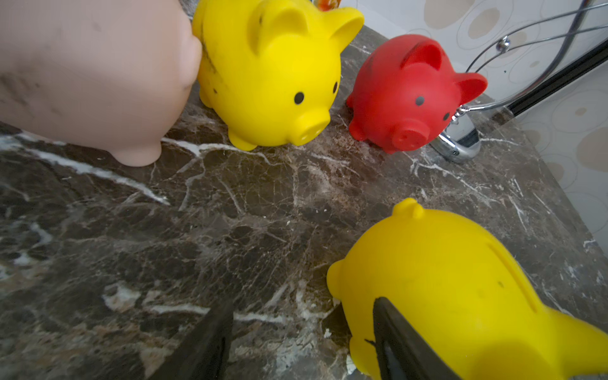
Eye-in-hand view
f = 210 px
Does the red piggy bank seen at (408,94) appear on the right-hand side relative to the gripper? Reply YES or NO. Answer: YES
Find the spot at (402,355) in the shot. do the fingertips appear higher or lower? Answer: higher
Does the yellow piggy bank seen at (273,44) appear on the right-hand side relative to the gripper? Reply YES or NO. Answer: NO
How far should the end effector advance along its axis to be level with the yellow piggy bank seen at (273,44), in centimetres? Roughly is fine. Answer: about 8 centimetres
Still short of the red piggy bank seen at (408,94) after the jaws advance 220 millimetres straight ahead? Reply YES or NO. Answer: NO
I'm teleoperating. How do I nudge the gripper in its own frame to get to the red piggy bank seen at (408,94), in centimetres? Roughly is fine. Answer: right: 10 centimetres, up: 7 centimetres, forward: 15 centimetres
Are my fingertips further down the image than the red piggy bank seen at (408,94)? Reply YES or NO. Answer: YES
